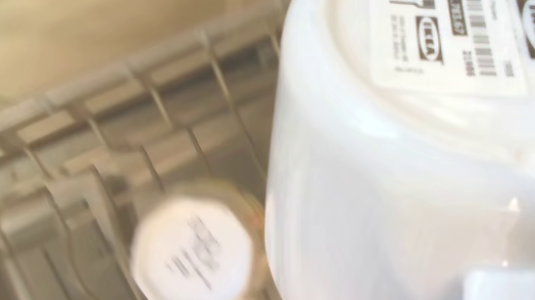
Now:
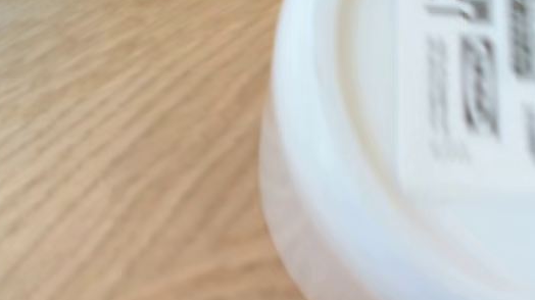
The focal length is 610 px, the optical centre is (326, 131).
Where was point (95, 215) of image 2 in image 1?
out of view
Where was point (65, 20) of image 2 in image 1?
out of view
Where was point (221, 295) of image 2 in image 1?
out of view
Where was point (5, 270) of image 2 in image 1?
out of view
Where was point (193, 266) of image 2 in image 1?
out of view
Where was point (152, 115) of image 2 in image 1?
out of view
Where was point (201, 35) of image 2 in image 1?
out of view
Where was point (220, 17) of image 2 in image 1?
out of view
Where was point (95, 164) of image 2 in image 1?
out of view
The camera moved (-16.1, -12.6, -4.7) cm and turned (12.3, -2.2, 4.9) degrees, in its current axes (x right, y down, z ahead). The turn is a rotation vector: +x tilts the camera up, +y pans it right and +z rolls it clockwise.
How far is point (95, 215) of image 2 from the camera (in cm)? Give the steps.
Match in image 1: out of view, so can't triangulate
Depth by eye: about 15.7 cm
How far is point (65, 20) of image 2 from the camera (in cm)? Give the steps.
Match in image 1: out of view, so can't triangulate
Depth by eye: about 16.9 cm
